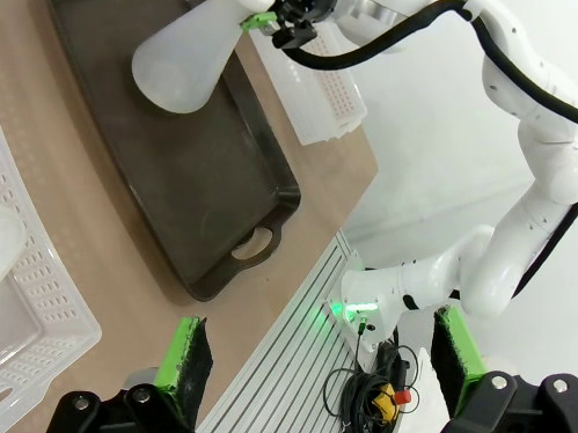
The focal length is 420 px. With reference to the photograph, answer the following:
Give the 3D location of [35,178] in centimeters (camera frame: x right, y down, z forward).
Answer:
(-22.6, -3.1, 32.6)

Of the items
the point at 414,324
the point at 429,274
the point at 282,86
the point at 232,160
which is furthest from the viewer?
the point at 414,324

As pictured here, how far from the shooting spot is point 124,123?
425mm

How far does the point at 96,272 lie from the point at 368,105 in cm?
147.4

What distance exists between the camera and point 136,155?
0.43 m

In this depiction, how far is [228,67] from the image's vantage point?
59.0 centimetres

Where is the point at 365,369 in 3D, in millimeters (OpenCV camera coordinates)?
(197, 403, 1040)

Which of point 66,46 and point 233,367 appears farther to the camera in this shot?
point 233,367

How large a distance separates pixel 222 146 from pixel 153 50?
174 mm

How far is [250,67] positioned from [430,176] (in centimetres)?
120.6

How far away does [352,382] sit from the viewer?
0.96 meters

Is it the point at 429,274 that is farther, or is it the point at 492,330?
the point at 492,330

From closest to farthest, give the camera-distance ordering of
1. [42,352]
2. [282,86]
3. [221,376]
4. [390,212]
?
[42,352]
[221,376]
[282,86]
[390,212]

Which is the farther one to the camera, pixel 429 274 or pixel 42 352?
pixel 429 274

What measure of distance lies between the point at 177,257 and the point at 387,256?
1.56 m

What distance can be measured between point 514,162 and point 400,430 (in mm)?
1115

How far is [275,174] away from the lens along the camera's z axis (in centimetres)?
64.6

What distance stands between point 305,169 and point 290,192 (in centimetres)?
10.9

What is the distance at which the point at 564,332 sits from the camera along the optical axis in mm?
1477

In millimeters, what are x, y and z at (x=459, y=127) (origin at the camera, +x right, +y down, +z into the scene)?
(671, -347, 1540)

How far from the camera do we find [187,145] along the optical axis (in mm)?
501

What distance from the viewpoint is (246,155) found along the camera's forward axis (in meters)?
0.60

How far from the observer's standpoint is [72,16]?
1.260 feet
